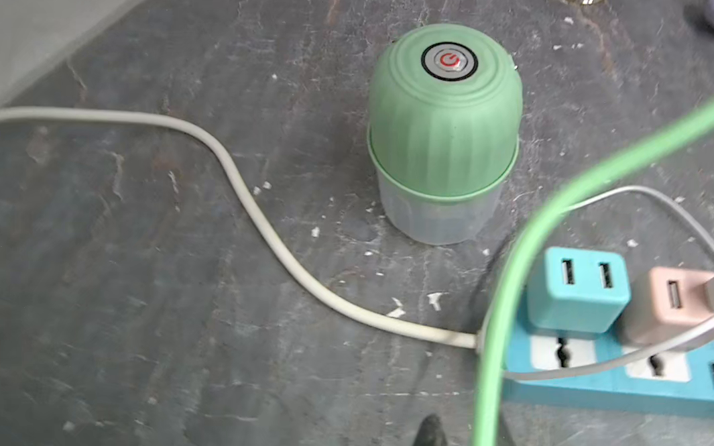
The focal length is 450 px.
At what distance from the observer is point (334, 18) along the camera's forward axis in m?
0.43

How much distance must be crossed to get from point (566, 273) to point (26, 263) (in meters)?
0.31

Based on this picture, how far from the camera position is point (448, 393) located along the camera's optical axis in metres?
0.25

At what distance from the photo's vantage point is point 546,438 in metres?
0.23

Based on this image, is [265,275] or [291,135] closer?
[265,275]

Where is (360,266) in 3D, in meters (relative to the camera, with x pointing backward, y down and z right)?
(-0.294, 0.025, 0.005)

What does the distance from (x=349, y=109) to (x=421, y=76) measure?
0.15 metres

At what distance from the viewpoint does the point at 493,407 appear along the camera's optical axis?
0.08m

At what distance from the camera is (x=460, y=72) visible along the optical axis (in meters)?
0.22

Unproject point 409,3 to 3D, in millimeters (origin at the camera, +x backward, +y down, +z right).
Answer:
(-437, -206, 54)

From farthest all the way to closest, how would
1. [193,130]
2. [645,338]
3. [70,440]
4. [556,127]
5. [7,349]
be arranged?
1. [193,130]
2. [556,127]
3. [7,349]
4. [70,440]
5. [645,338]

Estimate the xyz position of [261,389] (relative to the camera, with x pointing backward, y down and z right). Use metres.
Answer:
(-0.264, 0.082, -0.046)

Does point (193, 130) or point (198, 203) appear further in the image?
point (193, 130)

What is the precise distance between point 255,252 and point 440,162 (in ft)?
0.46

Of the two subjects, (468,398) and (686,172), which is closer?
(468,398)

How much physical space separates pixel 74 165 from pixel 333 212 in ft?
0.59

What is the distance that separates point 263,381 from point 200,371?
0.113 ft

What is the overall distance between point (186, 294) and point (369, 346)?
0.11 metres

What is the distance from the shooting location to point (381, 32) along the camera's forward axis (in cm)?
41.4

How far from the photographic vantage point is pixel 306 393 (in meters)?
0.26

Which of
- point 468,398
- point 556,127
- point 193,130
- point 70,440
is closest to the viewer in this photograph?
point 468,398

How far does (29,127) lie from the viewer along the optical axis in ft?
1.26

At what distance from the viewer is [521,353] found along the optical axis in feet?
0.73
